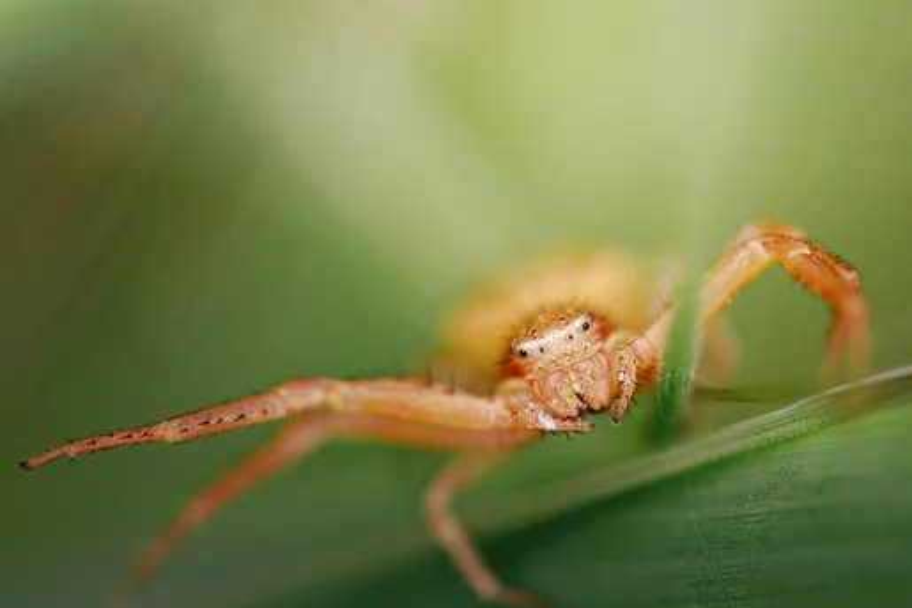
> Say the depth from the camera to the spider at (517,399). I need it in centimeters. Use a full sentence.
The spider at (517,399) appears at a camera distance of 2.9 cm.
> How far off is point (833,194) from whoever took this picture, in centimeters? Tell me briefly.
Looking through the camera, point (833,194) is about 2.9 cm away.
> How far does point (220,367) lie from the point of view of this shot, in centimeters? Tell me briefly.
The camera is separated from point (220,367) by 3.0 cm.
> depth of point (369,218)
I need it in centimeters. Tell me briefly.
The scene depth at point (369,218) is 3.4 cm.
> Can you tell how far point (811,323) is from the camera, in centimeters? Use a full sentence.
In this image, the depth of point (811,323) is roughly 2.8 cm.
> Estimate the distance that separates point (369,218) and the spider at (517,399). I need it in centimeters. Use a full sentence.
The 3D distance between point (369,218) and the spider at (517,399) comes to 0.7 cm.
